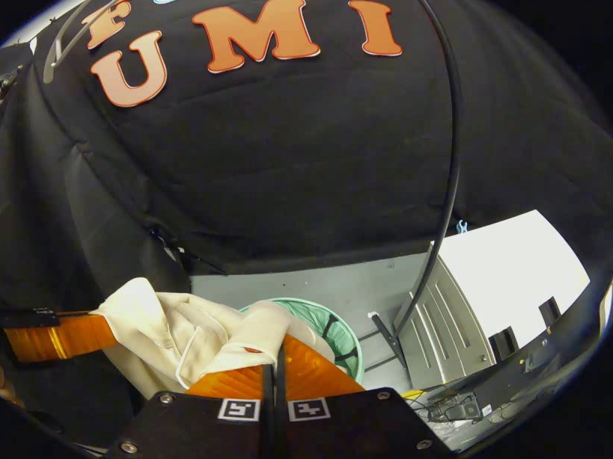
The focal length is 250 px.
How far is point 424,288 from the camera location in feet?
2.23

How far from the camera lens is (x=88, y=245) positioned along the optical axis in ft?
2.22

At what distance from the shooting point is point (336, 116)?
29.54 inches

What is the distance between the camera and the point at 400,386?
2.584 ft

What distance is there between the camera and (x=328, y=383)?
0.08m

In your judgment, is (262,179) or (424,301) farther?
(262,179)

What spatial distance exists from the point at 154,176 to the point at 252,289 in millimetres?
868

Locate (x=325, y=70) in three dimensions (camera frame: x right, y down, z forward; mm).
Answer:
(90, -593, 625)

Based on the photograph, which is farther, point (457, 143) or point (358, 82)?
point (358, 82)

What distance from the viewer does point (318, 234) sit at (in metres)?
1.17

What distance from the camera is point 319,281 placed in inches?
52.41

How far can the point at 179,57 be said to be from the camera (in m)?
0.50

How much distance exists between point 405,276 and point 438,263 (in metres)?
0.80

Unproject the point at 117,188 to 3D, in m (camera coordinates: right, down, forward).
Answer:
(-0.842, -0.217, 0.814)

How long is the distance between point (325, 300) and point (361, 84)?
114.1cm

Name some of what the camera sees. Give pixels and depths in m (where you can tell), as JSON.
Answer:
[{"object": "white hanger", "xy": [78, 24]}, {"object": "grey metal cabinet", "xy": [448, 327], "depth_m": 0.525}, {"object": "hamper", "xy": [340, 330], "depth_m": 0.554}]

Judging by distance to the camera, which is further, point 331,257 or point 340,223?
point 331,257

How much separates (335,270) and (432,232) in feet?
2.07
